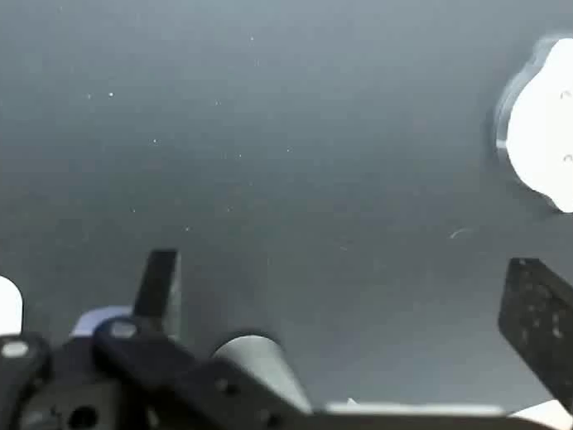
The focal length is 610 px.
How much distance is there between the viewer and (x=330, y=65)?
611mm

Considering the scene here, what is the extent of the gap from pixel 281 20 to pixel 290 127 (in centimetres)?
10.3

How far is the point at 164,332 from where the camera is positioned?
121 mm

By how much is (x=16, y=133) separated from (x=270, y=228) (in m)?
0.265

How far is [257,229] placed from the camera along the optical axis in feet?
2.067

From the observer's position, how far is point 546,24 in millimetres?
671

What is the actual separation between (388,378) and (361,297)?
0.111 meters

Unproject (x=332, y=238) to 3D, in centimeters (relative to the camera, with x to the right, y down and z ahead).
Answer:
(4.8, 2.5, 65.8)

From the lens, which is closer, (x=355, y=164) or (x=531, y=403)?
(x=355, y=164)

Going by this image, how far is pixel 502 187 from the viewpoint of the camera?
70.5cm

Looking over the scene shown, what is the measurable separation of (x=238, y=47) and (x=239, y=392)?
20.62 inches

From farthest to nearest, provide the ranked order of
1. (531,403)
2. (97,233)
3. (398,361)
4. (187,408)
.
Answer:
(531,403) → (398,361) → (97,233) → (187,408)

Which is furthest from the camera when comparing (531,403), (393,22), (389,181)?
(531,403)

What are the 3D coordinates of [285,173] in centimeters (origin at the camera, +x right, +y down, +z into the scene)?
(-0.2, -4.3, 62.4)

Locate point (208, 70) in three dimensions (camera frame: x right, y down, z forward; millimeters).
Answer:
(-75, -139, 575)

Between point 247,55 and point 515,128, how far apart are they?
29.4cm

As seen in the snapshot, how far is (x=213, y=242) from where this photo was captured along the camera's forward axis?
619 mm

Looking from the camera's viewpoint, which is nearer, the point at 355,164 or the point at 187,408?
the point at 187,408

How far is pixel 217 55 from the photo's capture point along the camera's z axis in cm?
57.5

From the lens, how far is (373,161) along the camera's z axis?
65.0 cm

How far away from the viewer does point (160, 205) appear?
0.593m

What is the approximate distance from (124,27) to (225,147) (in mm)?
147

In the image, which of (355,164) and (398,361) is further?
(398,361)
